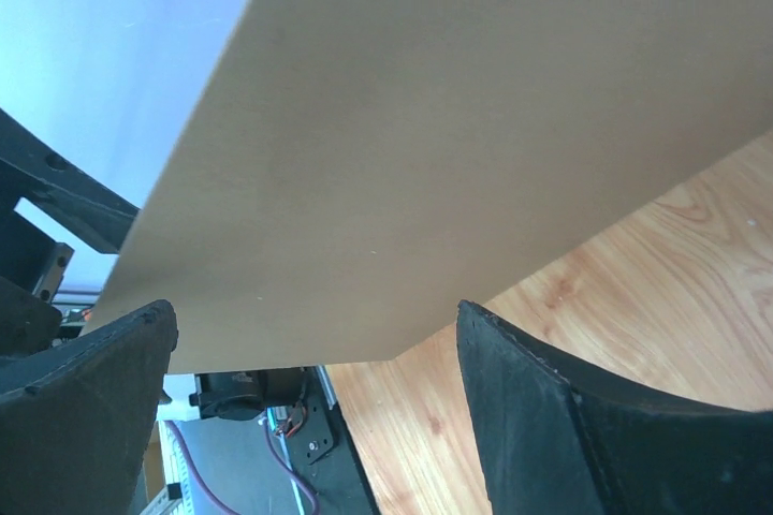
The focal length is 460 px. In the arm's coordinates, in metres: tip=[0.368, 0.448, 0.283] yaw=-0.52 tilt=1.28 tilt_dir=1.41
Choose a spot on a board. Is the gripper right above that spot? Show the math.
Board: at (660, 303)
Going straight down, the gripper lands at: (623, 336)
Error right in the picture ≈ 0.025 m
Error up in the picture ≈ 0.020 m
Picture right, in the arm's axes = (cos(yaw), sin(yaw)) = (cos(-0.52), sin(-0.52)) = (0.868, -0.497)
Picture up, in the arm's axes = (-sin(yaw), cos(yaw)) = (0.497, 0.868)
Move = error right × picture right + error up × picture up = 0.025 × (0.868, -0.497) + 0.020 × (0.497, 0.868) = (0.032, 0.005) m
Target = tip + move = (0.368, 0.448) + (0.032, 0.005) = (0.400, 0.453) m
Length of the move = √(0.032² + 0.005²) = 0.032 m
Lined up (within 0.02 m)? 0.032 ≥ 0.02, so no
